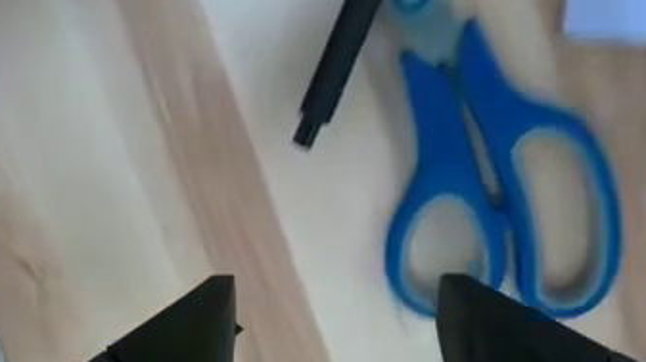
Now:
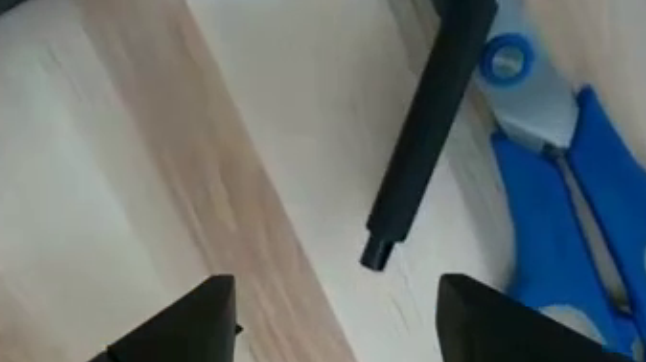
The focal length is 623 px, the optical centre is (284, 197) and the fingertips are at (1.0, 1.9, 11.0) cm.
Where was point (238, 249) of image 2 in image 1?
[198, 138]
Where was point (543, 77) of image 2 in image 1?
[439, 5]
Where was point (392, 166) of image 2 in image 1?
[322, 63]
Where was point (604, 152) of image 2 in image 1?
[484, 71]
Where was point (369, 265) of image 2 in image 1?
[300, 142]
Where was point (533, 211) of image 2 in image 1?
[430, 114]
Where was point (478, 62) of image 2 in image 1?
out of view
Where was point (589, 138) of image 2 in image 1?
[472, 59]
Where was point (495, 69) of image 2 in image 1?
out of view
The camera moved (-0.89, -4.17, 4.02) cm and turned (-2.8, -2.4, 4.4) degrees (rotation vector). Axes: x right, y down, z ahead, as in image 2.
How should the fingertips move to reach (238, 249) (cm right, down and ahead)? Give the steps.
Same point in image 1: (198, 138)
Lens distortion: small
Without the rotation = (198, 138) rotated by (2.8, 2.4, -4.4) degrees = (219, 113)
Shift in y = 113 − 249 = -136 px
Pixels from centre = 113 − 197 = -84 px
Depth = (focal length × move down − pixels from centre × move ahead) ÷ shift = (623 × (-4.17) − (-84) × 4.02) ÷ (-136) = (-2597.91 − (-337.68)) ÷ (-136) = -2260.23 ÷ (-136) = 16.6 cm
Right of the camera = (x − centre x) × depth ÷ focal length = (238 − 284) × 16.6 ÷ 623 = -1.2 cm
Down from the camera = (y − centre y) × depth ÷ focal length = (249 − 197) × 16.6 ÷ 623 = 1.4 cm
Offset = (right, down, depth) − fingertips = (-1.2, 1.4, 16.6) − (1.0, 1.9, 11.0) = (-2.2, -0.5, 5.6) cm
Between the fingers? no
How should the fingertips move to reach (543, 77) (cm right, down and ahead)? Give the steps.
Same point in image 1: (439, 5)
Lens distortion: small
Without the rotation = (439, 5) rotated by (2.8, 2.4, -4.4) degrees = (453, -44)
Shift in y = -44 − 77 = -121 px
Pixels from centre = -44 − 197 = -241 px
Depth = (focal length × move down − pixels from centre × move ahead) ÷ shift = (623 × (-4.17) − (-241) × 4.02) ÷ (-121) = (-2597.91 − (-968.82)) ÷ (-121) = -1629.09 ÷ (-121) = 13.5 cm
Right of the camera = (x − centre x) × depth ÷ focal length = (543 − 284) × 13.5 ÷ 623 = 5.6 cm
Down from the camera = (y − centre y) × depth ÷ focal length = (77 − 197) × 13.5 ÷ 623 = -2.6 cm
Offset = (right, down, depth) − fingertips = (5.6, -2.6, 13.5) − (1.0, 1.9, 11.0) = (4.6, -4.5, 2.5) cm
Between the fingers? no
